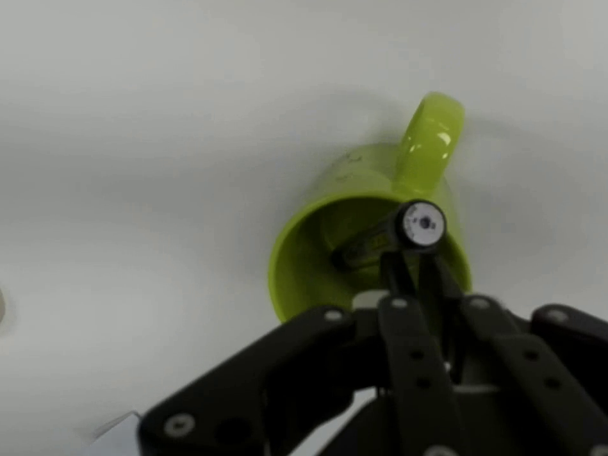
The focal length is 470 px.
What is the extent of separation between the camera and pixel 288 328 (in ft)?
0.38

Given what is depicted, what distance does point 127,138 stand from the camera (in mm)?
303

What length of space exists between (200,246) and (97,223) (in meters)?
0.07

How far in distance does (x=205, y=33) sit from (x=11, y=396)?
36.0 cm

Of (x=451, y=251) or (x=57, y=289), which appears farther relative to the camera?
(x=57, y=289)

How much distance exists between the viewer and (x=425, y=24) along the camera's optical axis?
0.24 m

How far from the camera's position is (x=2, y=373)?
41.3 centimetres

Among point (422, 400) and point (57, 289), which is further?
point (57, 289)

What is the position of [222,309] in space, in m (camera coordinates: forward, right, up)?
(0.338, -0.058, -0.058)

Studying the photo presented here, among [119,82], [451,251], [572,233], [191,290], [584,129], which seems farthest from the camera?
[191,290]

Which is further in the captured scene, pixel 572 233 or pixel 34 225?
pixel 34 225

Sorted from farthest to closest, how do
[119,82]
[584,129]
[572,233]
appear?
[119,82]
[572,233]
[584,129]

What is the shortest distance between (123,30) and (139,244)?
13.8 cm

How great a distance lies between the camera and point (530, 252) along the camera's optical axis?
272mm

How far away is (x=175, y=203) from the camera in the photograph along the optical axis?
1.028 ft

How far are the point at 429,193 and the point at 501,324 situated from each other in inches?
3.34

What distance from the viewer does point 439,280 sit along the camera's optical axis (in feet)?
0.47

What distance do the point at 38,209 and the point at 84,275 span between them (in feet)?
0.18

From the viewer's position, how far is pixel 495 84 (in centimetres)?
24.3

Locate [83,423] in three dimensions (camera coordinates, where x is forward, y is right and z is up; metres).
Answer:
(0.416, -0.190, -0.169)

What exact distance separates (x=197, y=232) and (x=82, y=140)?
0.09m

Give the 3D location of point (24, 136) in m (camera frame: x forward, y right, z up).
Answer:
(0.318, -0.182, 0.060)

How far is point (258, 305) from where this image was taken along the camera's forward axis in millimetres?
330
